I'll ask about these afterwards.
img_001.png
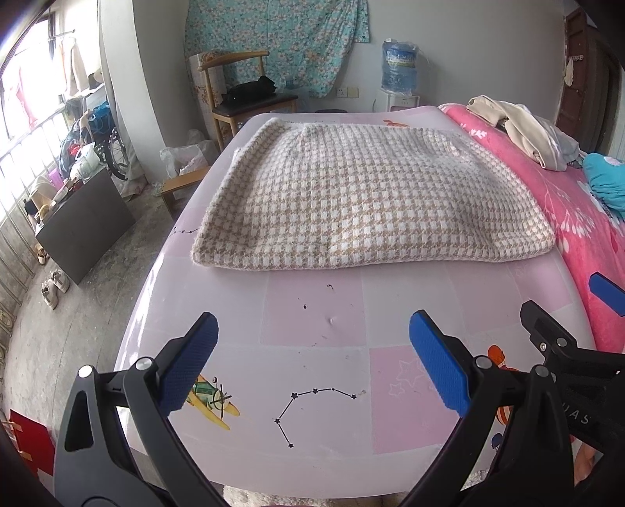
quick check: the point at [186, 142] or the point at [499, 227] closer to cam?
point at [499, 227]
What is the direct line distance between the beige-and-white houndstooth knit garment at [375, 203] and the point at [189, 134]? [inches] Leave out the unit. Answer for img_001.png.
66.2
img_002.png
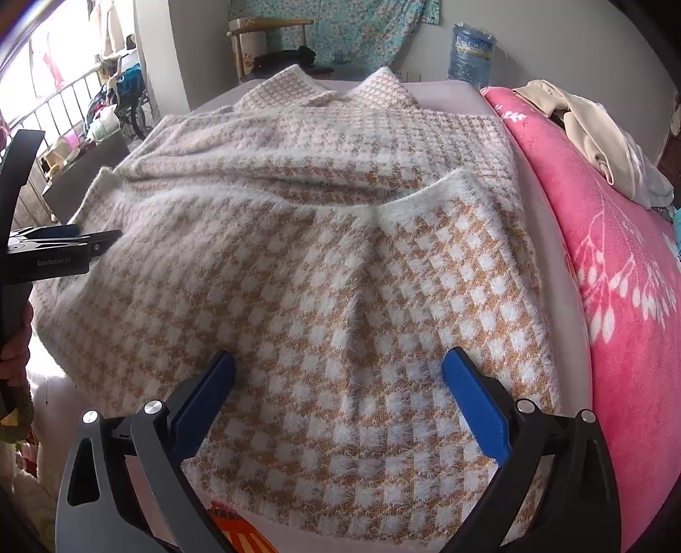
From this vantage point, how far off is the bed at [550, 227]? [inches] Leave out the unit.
6.2
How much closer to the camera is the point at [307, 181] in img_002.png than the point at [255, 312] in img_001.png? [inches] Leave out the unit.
2.6
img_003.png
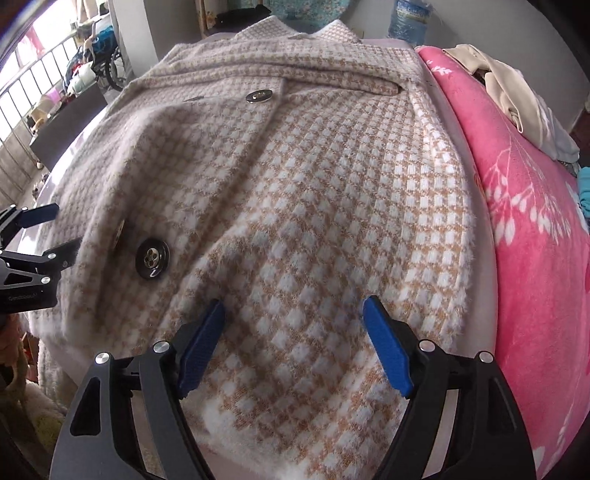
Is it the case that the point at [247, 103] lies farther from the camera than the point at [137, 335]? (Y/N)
Y
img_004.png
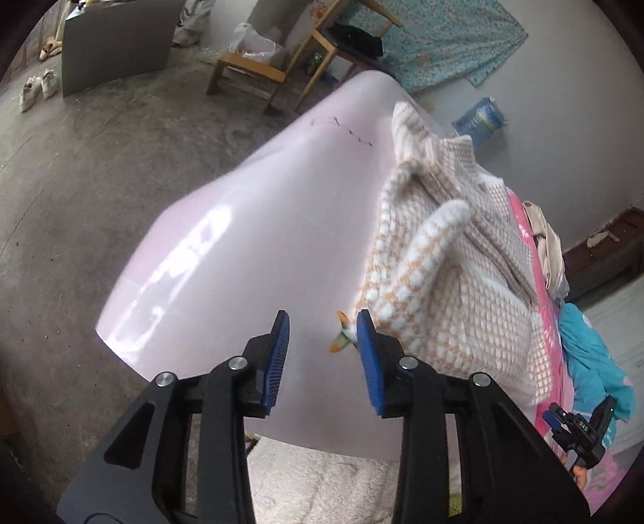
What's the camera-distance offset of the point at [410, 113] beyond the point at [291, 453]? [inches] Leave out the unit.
6.3
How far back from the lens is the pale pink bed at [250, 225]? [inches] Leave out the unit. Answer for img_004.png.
6.2
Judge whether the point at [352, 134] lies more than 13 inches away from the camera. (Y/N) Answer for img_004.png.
N
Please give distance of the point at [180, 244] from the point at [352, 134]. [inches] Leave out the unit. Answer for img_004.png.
8.5
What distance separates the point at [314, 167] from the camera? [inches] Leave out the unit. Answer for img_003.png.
6.0
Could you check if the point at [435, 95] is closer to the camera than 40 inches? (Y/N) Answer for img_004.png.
N
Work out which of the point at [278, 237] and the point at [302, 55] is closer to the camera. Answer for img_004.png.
point at [278, 237]
